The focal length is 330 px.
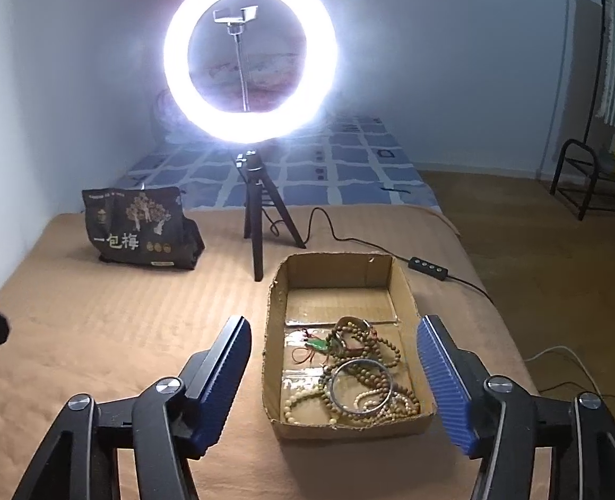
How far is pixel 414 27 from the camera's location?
1312 millimetres

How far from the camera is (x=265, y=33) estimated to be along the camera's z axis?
1.284 m

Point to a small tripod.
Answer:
[258,222]

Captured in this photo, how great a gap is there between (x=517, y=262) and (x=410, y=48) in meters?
1.164

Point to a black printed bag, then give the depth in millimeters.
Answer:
[139, 228], 526 millimeters

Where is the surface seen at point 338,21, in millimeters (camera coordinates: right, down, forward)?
(134, -1128, 1327)

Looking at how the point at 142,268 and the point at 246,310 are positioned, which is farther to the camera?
the point at 142,268

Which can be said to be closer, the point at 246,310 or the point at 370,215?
the point at 246,310

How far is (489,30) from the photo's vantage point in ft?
4.110

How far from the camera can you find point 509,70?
1.367 meters

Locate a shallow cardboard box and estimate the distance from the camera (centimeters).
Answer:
(340, 271), 48.2 centimeters

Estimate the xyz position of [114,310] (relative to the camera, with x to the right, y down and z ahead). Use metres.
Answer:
(-0.315, 0.101, 0.460)

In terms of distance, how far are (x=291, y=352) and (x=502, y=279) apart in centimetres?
92.2

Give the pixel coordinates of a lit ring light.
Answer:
(250, 52)

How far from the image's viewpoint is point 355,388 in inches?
13.78

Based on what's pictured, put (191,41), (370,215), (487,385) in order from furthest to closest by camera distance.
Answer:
1. (370,215)
2. (191,41)
3. (487,385)

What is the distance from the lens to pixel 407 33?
133.3 cm

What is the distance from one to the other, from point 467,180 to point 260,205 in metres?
1.546

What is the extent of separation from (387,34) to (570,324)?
1522 millimetres

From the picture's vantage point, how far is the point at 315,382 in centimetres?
36.0

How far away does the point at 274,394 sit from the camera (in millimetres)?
322
